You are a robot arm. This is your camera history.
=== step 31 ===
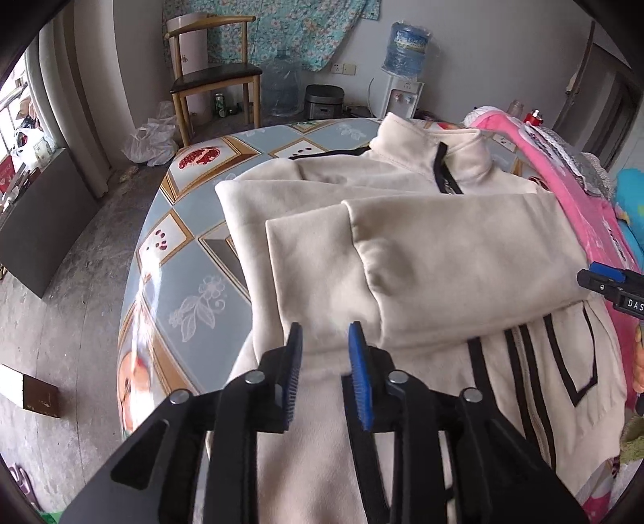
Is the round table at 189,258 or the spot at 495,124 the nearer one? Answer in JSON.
{"estimate": "round table at 189,258"}
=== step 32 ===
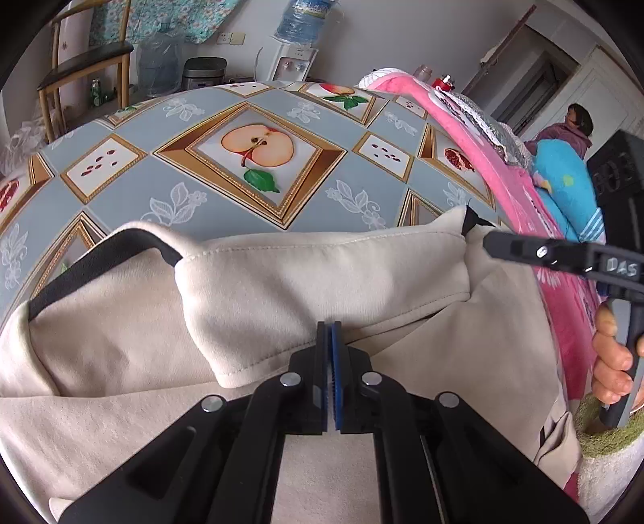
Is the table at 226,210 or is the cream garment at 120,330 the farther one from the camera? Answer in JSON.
{"estimate": "table"}
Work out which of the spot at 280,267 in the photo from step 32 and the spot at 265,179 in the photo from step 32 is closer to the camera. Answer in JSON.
{"estimate": "spot at 280,267 in the photo from step 32"}
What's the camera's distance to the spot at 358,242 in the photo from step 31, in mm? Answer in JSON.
{"estimate_mm": 197}
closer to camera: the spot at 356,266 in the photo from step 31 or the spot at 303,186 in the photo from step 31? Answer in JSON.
{"estimate": "spot at 356,266 in the photo from step 31"}
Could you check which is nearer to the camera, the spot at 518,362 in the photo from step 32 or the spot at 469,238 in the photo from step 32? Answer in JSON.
{"estimate": "spot at 518,362 in the photo from step 32"}
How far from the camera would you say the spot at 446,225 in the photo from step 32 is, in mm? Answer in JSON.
{"estimate_mm": 176}
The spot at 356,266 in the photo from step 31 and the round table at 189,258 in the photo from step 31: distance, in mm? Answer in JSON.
{"estimate_mm": 147}
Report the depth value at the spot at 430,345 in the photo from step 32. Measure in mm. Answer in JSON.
{"estimate_mm": 134}
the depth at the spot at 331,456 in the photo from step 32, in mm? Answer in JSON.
{"estimate_mm": 93}
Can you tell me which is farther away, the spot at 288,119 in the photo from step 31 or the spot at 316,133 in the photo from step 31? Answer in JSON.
{"estimate": "spot at 288,119 in the photo from step 31"}
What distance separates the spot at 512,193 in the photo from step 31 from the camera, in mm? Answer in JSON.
{"estimate_mm": 278}
